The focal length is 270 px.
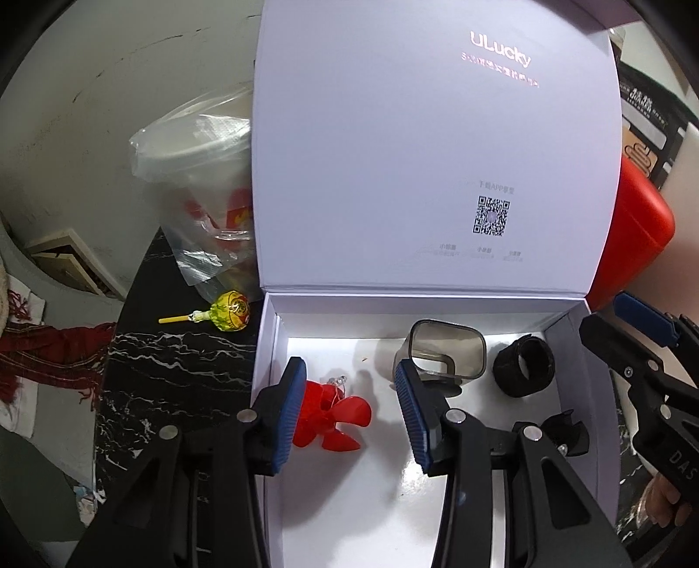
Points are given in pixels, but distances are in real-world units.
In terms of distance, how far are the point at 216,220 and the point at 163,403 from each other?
0.445 ft

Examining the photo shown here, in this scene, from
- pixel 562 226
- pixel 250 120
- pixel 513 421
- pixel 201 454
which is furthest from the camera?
pixel 513 421

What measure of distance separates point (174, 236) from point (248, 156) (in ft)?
0.24

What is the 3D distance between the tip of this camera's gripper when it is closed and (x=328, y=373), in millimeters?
41

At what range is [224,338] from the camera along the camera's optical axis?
0.18m

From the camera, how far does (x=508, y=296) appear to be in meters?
0.14

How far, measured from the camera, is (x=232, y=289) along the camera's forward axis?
6.71 inches

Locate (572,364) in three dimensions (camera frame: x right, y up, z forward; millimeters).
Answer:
(175, -54, 149)

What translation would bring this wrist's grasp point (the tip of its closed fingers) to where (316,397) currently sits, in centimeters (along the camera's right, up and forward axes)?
(-1.7, -2.0, 0.7)

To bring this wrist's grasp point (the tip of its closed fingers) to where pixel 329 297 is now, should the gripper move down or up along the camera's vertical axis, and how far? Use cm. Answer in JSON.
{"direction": "up", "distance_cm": 3.4}

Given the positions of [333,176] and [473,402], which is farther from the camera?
[473,402]

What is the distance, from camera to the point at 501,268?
0.423 feet

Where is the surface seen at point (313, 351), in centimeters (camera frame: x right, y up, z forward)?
(-2.3, -3.7, 17.3)

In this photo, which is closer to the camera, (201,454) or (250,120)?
(201,454)

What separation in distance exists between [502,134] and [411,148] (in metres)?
0.05

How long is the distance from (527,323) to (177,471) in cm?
22.1

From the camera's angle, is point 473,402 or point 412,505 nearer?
point 412,505

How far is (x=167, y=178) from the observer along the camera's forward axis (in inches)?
3.80

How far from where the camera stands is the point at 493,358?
6.90 inches

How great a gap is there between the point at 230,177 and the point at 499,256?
140mm

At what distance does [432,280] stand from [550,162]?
0.10 metres

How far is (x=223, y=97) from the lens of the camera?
0.336 ft

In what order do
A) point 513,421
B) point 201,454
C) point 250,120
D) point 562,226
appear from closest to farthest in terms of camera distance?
point 201,454 < point 250,120 < point 562,226 < point 513,421

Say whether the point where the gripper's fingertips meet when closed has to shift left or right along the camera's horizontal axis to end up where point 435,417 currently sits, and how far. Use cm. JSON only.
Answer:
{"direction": "right", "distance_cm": 2.8}

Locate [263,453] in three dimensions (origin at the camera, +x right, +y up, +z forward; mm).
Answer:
(-25, -46, 66)

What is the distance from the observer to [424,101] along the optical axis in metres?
0.09

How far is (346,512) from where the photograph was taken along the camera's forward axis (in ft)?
0.40
